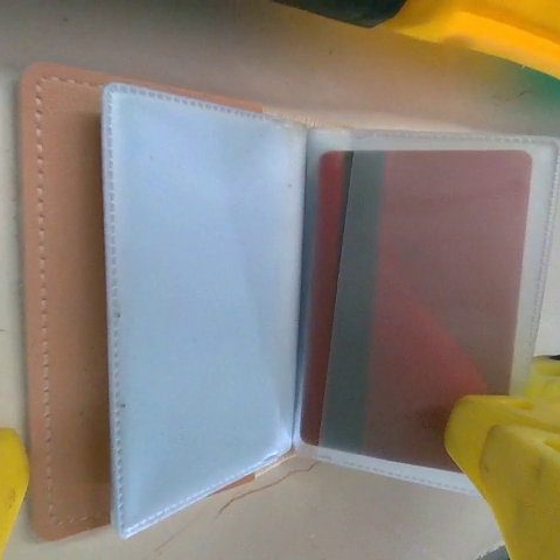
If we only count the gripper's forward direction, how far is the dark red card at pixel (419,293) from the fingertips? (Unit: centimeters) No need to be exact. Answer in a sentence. In the gripper's forward direction, the gap from the tips to the dark red card at pixel (419,293) measures 3 centimeters.
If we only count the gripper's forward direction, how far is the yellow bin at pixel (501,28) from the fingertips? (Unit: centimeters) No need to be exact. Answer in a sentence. In the gripper's forward direction, the gap from the tips to the yellow bin at pixel (501,28) measures 8 centimeters.
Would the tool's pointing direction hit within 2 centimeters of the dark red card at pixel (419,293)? Nope.
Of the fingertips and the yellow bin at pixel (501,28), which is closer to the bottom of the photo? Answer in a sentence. The fingertips are closer to the bottom edge than the yellow bin at pixel (501,28).
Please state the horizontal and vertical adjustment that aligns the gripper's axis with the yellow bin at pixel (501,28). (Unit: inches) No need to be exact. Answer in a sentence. The sideways and vertical offset from the gripper's axis to the yellow bin at pixel (501,28) is 3 inches right and 3 inches up.
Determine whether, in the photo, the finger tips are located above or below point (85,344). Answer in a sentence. In the photo, the finger tips are below point (85,344).
